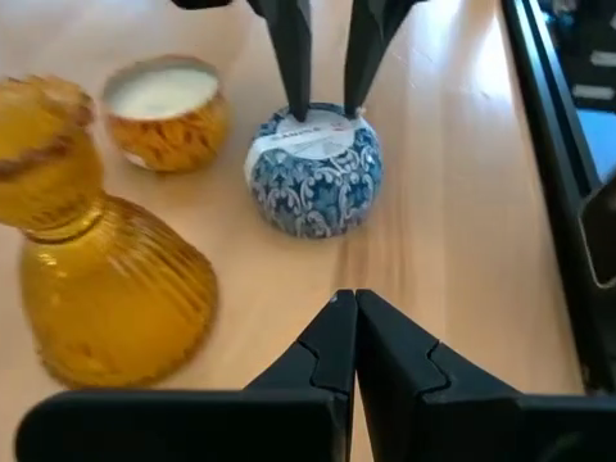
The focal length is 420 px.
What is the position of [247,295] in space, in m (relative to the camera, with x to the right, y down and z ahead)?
(-0.025, 0.027, 0.174)

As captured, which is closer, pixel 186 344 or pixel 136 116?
pixel 186 344

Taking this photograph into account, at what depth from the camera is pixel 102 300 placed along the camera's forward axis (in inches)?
5.06

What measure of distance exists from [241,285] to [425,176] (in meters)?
0.111

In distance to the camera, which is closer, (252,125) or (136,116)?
(136,116)

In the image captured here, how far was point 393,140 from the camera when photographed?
235 millimetres

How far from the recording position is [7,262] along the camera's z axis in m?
0.183

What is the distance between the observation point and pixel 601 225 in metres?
0.163

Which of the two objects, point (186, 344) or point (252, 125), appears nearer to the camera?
point (186, 344)

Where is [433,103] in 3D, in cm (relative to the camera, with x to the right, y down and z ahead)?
(7.8, -7.9, 25.7)

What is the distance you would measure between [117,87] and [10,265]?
97mm

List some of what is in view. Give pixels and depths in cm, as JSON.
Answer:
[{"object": "white filling", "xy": [166, 114], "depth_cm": 19.4}]

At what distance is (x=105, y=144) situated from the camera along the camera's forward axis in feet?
0.762

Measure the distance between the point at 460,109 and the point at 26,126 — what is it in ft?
0.744

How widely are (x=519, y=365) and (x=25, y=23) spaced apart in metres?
0.396

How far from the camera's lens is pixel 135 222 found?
0.444 feet

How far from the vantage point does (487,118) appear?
0.248 meters

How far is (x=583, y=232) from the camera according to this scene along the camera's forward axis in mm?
175
